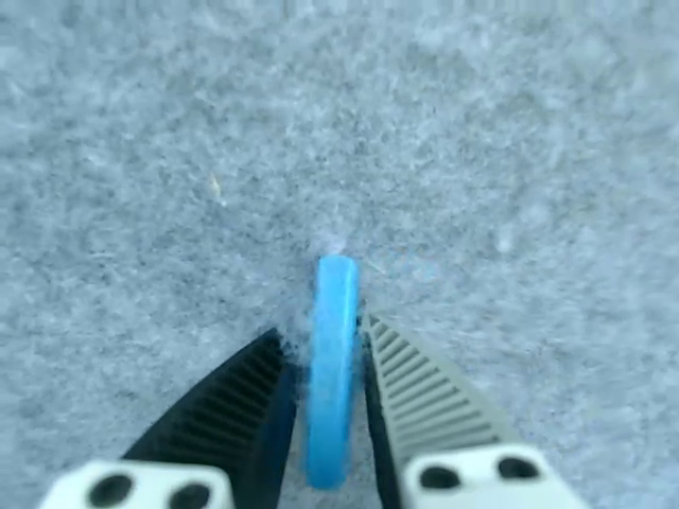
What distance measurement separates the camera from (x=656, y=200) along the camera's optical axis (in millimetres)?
100

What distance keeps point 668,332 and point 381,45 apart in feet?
0.315

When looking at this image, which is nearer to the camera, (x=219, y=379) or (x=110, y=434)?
(x=219, y=379)

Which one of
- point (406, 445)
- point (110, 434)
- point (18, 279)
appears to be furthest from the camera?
point (110, 434)

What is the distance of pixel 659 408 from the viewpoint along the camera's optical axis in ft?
0.416

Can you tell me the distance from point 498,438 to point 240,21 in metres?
0.085

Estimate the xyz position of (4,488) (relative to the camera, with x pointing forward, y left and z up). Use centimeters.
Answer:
(13.8, 9.7, -6.7)

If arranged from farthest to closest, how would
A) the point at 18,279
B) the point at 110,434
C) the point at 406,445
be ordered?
the point at 110,434 → the point at 18,279 → the point at 406,445

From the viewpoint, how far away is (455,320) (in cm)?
11.4

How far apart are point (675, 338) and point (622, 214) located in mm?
39

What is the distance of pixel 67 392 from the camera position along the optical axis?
0.122 metres

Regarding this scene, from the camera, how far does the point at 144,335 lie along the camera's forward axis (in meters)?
0.115

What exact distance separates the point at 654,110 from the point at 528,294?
44 mm

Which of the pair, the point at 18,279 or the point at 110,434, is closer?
the point at 18,279

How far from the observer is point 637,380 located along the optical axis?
12.2 cm

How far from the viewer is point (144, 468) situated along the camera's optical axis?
75mm

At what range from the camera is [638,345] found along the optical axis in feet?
0.385

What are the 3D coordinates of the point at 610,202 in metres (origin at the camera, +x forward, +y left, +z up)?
(0.100, -0.057, 0.011)

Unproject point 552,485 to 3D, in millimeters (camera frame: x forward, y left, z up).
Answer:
(70, -31, -33)

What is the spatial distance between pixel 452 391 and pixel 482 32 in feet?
0.221

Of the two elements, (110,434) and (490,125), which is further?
(110,434)

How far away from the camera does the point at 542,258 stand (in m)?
0.106
